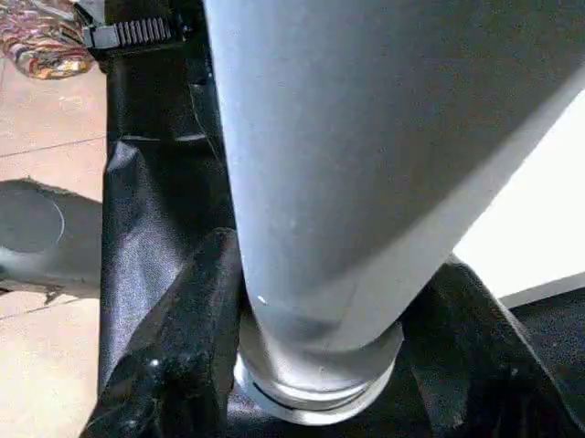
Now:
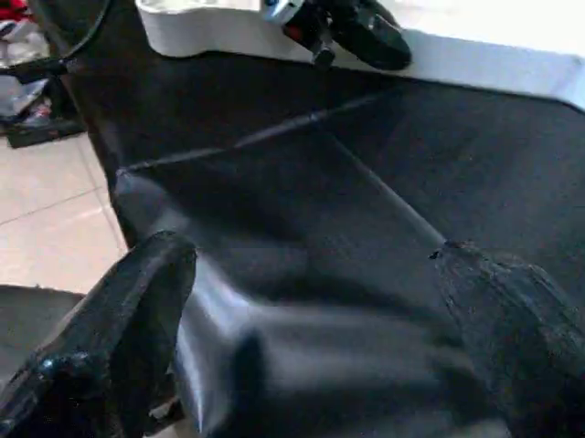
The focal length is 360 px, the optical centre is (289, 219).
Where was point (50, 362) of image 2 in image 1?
on the gripper
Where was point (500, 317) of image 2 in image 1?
on the gripper
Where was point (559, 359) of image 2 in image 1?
on the gripper
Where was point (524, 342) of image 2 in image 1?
on the gripper
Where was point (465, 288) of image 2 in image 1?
on the gripper
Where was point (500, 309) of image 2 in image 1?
on the gripper
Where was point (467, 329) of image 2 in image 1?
on the gripper
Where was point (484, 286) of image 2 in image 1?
on the gripper
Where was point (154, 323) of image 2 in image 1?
on the gripper
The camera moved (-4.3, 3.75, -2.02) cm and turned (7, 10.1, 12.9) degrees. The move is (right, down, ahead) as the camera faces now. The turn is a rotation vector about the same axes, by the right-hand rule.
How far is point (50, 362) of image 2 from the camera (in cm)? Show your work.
Match in image 1: it moves with the camera, so can't triangulate
Depth by eye ≈ 5.1 cm
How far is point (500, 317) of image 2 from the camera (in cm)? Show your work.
Match in image 1: it moves with the camera, so can't triangulate
Depth by eye ≈ 7.1 cm
